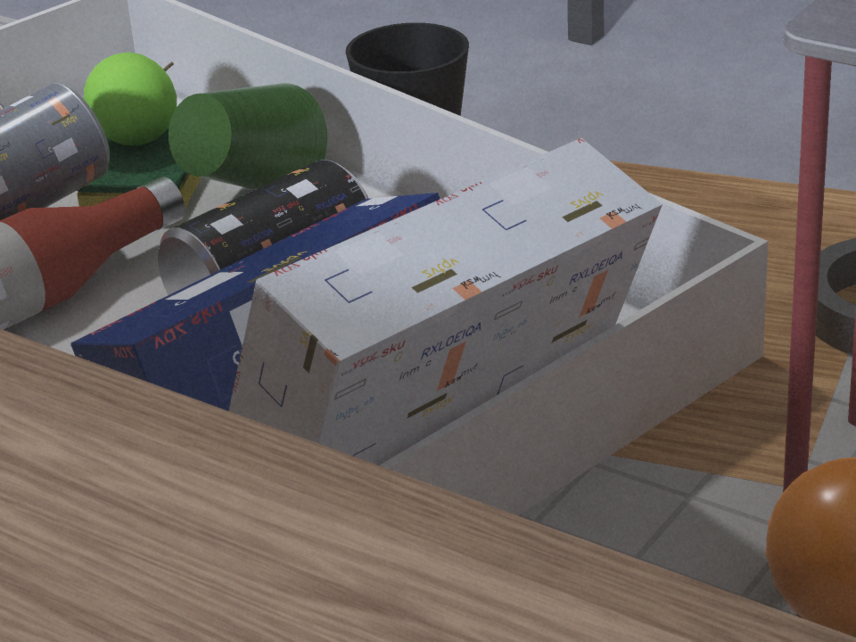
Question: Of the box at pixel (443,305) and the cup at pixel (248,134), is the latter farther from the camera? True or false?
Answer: true

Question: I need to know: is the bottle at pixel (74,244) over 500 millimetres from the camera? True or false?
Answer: true

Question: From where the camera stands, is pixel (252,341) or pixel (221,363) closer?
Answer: pixel (252,341)

